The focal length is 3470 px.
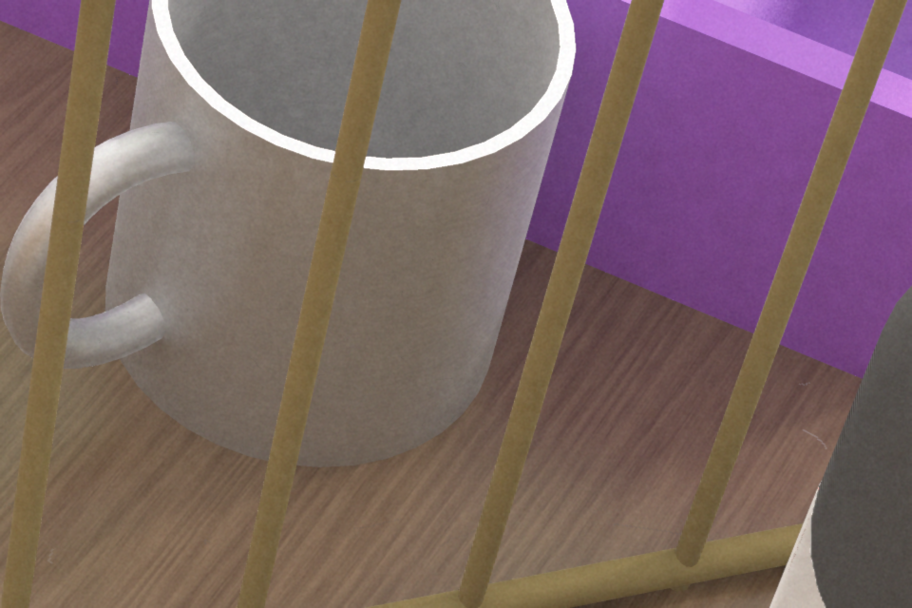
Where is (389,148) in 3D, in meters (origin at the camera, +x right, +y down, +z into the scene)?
(-0.014, -0.033, 0.747)

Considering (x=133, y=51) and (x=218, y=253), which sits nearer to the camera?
(x=218, y=253)

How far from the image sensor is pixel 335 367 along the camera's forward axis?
2.243ft

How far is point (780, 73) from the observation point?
70.2 centimetres

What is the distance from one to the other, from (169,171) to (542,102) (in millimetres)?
72

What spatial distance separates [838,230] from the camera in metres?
0.724

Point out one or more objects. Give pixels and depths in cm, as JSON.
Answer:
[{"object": "mug", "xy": [261, 207], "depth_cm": 65.5}]

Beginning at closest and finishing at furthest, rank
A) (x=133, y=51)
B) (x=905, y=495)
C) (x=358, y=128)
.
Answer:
(x=905, y=495), (x=358, y=128), (x=133, y=51)

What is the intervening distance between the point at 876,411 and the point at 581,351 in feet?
0.832

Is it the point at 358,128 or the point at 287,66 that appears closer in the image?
the point at 358,128

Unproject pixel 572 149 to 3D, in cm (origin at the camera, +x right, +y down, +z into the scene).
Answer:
(2.5, -3.3, 73.8)

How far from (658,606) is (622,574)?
13mm

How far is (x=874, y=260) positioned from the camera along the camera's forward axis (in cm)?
72.6

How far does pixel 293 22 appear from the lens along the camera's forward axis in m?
0.722

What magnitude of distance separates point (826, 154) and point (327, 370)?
12.4 cm

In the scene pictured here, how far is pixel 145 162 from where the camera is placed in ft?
2.134

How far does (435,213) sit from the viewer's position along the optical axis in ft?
2.152

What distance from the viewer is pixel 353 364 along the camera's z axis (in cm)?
68.4
